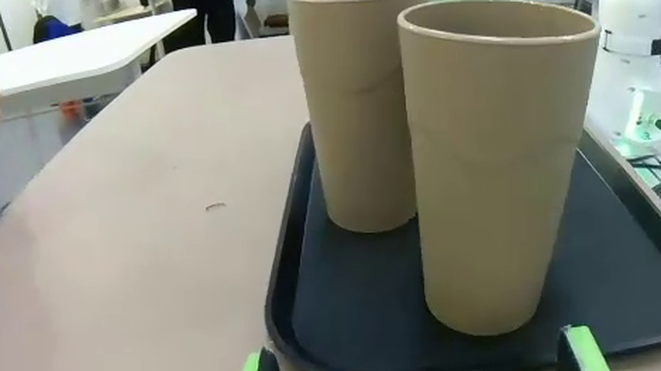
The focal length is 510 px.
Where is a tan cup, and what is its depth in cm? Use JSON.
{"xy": [496, 69], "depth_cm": 17.5}
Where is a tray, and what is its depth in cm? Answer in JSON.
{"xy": [350, 319], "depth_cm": 27.9}
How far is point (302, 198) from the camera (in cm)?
37.8
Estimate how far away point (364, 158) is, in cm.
31.2
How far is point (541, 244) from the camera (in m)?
0.234
